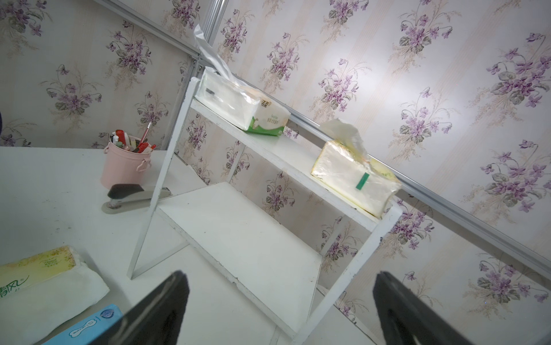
Q1. After applying np.flipud to the image, which would appear higher, the blue pack at (81, 333) or the pale yellow tissue pack at (345, 168)?
A1. the blue pack

Q2. An arrow in the image starts at the pale yellow tissue pack at (345, 168) and ends at the blue pack at (81, 333). Ignoring vertical movement, which way does it point, left or right?
A2. left

